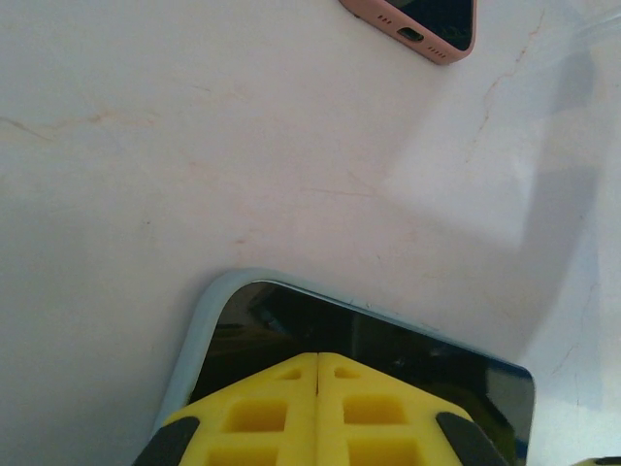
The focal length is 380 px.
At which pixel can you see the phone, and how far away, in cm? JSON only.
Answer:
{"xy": [257, 330], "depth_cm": 9.4}

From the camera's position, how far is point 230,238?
3.84 inches

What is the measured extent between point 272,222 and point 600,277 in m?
0.277

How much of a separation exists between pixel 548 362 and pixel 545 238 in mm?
70

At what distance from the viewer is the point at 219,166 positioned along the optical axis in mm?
96

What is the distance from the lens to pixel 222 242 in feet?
0.315

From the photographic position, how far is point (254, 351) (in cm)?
9.4

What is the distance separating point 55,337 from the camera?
7.4 centimetres

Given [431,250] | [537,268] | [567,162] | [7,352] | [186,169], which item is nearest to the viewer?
[7,352]

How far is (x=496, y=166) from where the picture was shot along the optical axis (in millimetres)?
185

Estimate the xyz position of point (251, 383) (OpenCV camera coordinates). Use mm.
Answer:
(-12, 30, 75)

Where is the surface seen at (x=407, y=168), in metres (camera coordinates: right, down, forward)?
(0.036, -0.024, 0.142)

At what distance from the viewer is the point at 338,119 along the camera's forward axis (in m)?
0.122

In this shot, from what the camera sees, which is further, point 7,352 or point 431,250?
point 431,250

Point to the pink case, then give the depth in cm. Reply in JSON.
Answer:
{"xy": [436, 45], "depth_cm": 14.5}

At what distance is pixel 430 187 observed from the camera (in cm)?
15.1

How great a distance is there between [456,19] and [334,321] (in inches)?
5.07

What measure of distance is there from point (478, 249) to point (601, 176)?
0.187 m

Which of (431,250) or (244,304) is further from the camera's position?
(431,250)
